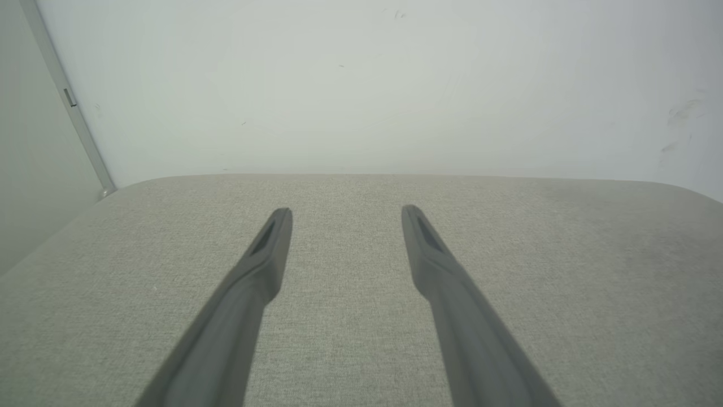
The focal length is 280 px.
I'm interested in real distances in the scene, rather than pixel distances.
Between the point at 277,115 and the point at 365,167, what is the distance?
0.745ft

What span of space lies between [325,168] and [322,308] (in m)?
0.46

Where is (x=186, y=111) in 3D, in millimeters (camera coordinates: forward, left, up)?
(581, 367, 173)

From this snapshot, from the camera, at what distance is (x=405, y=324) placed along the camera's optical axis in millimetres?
228

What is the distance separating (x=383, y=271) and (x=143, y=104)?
0.62 m

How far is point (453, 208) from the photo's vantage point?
38.1 centimetres

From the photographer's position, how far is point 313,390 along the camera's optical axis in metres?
0.19

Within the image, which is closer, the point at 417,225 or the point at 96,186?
the point at 417,225

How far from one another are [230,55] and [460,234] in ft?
1.73

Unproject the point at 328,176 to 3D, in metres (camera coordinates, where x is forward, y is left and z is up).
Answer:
(0.475, 0.053, 0.028)

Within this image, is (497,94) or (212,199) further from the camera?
(497,94)

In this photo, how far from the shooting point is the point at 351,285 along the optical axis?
0.854ft

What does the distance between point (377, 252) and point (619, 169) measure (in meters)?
0.79

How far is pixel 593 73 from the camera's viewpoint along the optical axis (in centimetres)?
57.9

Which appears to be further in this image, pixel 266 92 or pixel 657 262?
pixel 266 92

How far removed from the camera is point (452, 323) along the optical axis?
0.06 meters

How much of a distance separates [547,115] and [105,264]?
2.663 ft

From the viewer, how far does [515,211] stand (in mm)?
382

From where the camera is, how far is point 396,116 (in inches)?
23.87

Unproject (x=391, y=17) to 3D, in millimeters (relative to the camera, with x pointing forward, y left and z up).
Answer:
(513, -60, 326)

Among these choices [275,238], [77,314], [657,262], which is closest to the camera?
[275,238]

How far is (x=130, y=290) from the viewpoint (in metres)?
0.25

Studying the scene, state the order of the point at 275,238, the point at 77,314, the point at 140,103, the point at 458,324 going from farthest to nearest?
the point at 140,103 → the point at 77,314 → the point at 275,238 → the point at 458,324
